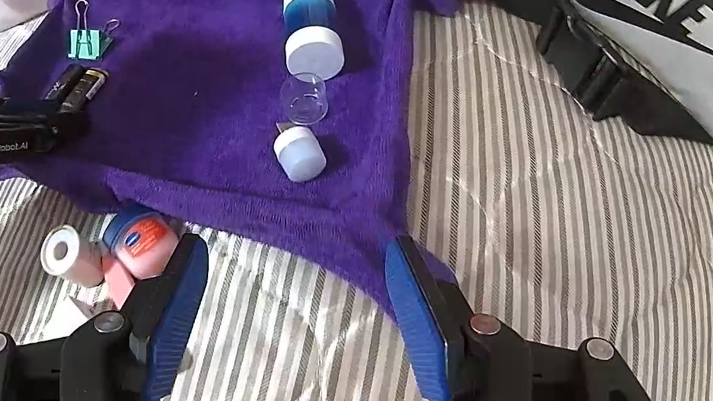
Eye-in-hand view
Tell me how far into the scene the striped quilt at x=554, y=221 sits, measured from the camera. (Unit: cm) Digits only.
18.6
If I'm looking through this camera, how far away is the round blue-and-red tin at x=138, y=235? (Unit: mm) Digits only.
202
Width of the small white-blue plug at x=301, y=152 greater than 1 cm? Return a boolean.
True
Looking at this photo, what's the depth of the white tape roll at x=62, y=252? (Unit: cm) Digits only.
19.9
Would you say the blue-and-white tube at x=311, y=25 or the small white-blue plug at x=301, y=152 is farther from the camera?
blue-and-white tube
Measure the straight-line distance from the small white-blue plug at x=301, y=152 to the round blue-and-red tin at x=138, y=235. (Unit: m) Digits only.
0.098
